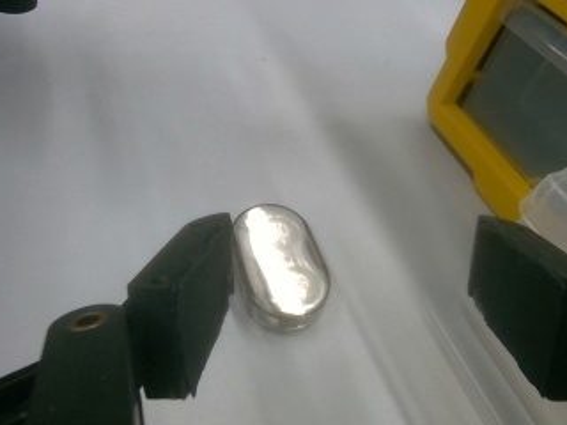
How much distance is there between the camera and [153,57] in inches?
11.29

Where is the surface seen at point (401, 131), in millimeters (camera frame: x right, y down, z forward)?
(89, -60, 282)

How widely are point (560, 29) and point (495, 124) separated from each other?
7.0 cm

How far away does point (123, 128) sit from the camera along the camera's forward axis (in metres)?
0.24

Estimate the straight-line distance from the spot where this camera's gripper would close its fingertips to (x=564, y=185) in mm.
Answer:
71

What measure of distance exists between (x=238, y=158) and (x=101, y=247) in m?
0.09

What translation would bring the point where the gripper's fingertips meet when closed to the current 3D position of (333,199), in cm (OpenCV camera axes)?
(1.2, -1.5, 12.1)

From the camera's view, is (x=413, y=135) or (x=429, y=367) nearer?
(x=429, y=367)

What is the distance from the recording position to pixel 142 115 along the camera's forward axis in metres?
0.25

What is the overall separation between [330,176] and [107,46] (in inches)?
7.37

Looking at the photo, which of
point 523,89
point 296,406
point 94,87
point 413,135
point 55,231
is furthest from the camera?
point 413,135

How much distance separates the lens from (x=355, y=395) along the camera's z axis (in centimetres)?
16.6

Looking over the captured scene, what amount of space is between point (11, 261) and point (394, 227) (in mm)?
193

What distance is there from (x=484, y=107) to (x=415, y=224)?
0.334 ft

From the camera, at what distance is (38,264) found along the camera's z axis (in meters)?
0.18

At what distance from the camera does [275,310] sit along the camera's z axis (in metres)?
0.17

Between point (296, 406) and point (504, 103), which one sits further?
point (504, 103)

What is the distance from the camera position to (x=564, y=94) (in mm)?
201

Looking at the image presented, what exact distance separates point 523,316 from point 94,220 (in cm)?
19.3

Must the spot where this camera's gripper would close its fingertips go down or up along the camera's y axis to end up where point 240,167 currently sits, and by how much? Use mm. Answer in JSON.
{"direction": "up", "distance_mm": 34}

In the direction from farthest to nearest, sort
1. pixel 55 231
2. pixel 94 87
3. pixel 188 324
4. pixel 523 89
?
pixel 94 87 → pixel 523 89 → pixel 55 231 → pixel 188 324

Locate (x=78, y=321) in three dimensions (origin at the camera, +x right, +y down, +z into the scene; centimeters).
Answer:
(-3.4, 1.8, 6.7)

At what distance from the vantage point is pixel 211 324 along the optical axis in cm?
8.2

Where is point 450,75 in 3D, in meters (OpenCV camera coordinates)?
(0.116, -0.095, 0.257)

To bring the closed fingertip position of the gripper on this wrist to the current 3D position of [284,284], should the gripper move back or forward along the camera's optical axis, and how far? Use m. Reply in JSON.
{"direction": "forward", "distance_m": 0.063}

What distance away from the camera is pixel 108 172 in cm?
22.0

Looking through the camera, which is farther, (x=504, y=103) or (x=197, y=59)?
(x=197, y=59)
